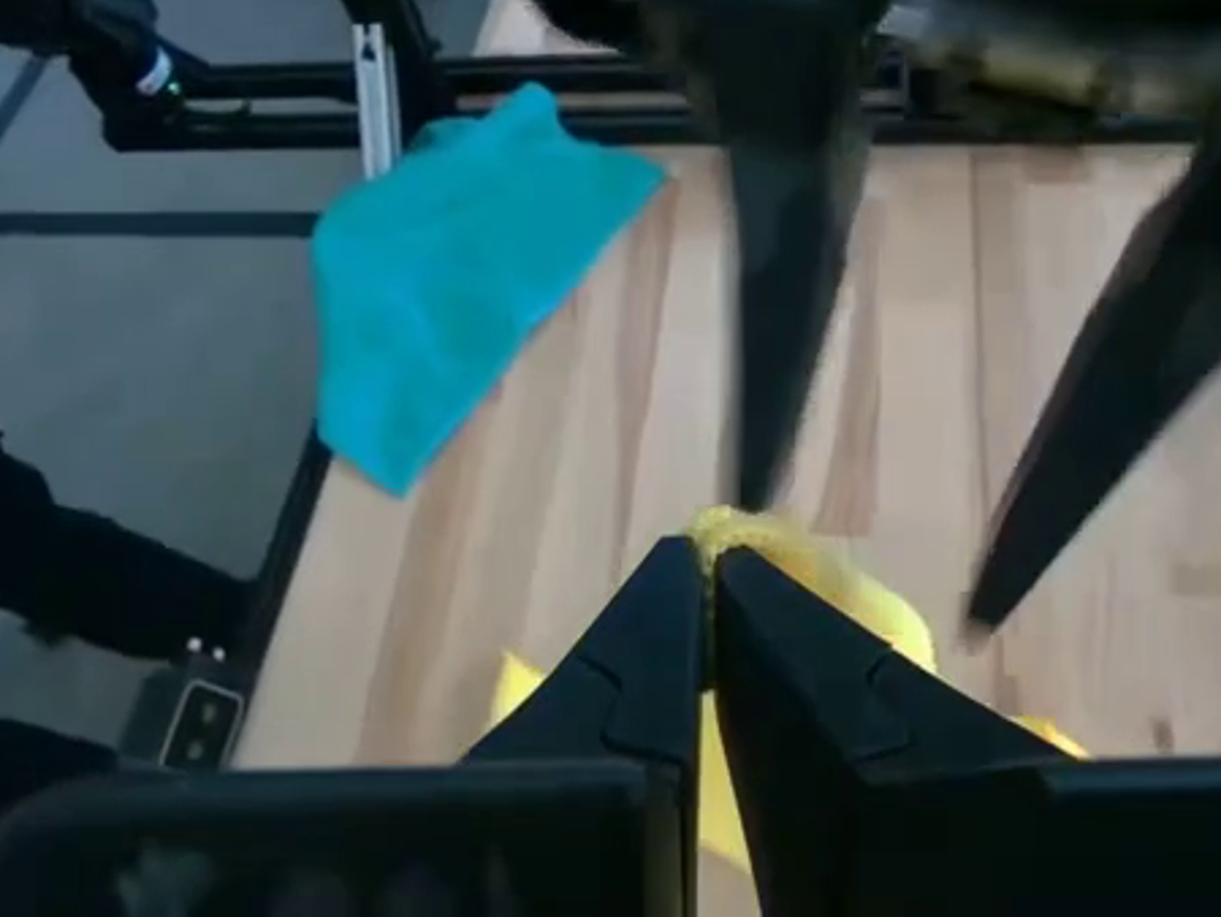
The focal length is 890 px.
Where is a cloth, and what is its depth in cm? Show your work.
Position in the image: (459, 242)
Opposite edges: (317, 410), (558, 120)
Size in the image = sqrt((558 - 317)**2 + (410 - 120)**2) = 377 px
True size ~ 25.3 cm
Depth = focal length * true size / size in the image = 890 * 25.3 / 377 = 59.7 cm
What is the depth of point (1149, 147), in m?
0.561
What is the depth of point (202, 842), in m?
0.034
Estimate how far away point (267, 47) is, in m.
2.101
